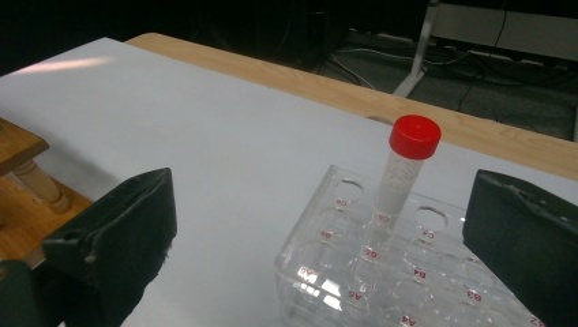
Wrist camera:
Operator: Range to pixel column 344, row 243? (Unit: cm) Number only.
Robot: 15.8
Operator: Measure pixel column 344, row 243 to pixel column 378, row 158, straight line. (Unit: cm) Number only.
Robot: 16.4
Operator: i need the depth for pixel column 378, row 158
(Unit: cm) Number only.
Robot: 30.2
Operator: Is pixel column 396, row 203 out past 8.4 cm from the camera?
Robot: Yep
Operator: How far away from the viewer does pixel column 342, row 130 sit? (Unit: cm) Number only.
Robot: 33.7
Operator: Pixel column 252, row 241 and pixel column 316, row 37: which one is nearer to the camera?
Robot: pixel column 252, row 241
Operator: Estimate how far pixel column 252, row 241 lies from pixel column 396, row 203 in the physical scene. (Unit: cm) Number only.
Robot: 12.3
